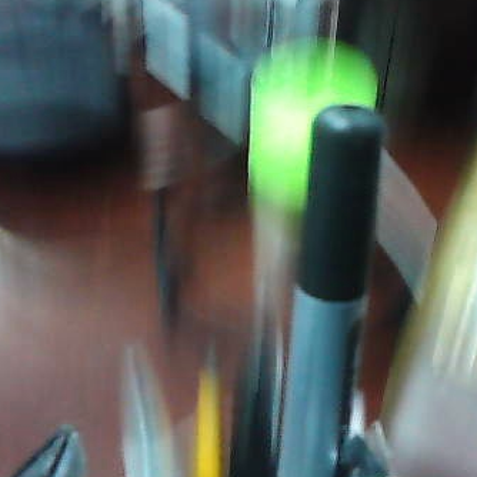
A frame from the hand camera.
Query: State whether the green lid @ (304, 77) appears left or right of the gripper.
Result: Right
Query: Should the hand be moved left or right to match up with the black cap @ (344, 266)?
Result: Right
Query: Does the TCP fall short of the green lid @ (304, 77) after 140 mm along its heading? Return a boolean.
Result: True
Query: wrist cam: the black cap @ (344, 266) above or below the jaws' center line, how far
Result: Up: 34 mm
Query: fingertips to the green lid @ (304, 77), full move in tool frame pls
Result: Right: 20 mm, down: 22 mm, forward: 202 mm
